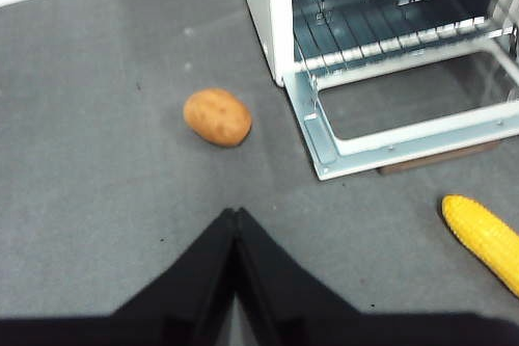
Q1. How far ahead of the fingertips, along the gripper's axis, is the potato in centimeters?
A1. 42.6 cm

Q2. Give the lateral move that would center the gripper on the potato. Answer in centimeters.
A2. Left 2.1 cm

